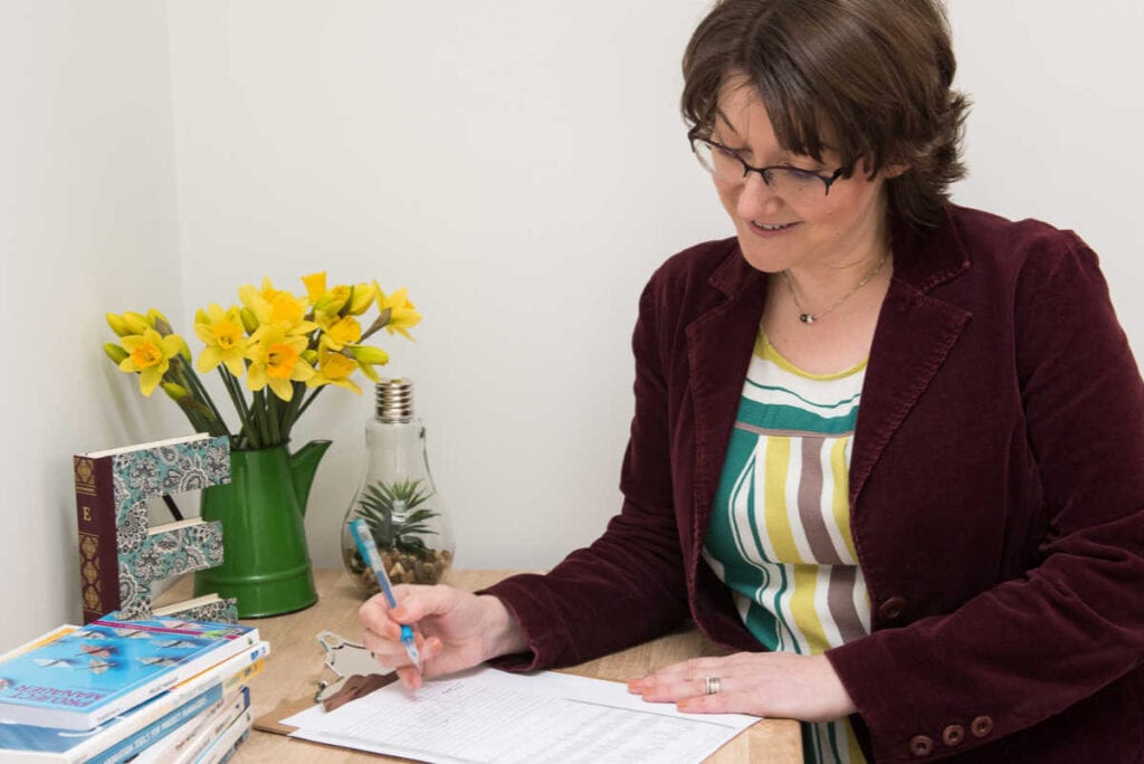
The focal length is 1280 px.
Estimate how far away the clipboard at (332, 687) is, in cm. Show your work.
Endpoints: (255, 729), (381, 664)
Real span ~ 14.6 cm
Span in pixels = sqrt((381 - 255)**2 + (729 - 664)**2) = 142 px
Distance = focal length * real span / span in pixels = 1280 * 14.6 / 142 = 131.6 cm
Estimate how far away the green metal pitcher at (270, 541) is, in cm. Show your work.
Endpoints: (261, 448), (261, 618)
Real span ~ 21.2 cm
Span in pixels = 618 - 448 = 170 px
Distance = focal length * real span / span in pixels = 1280 * 21.2 / 170 = 159.6 cm
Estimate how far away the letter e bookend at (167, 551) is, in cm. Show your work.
Endpoints: (149, 442), (149, 608)
Real span ~ 18.3 cm
Span in pixels = 608 - 442 = 166 px
Distance = focal length * real span / span in pixels = 1280 * 18.3 / 166 = 141.1 cm
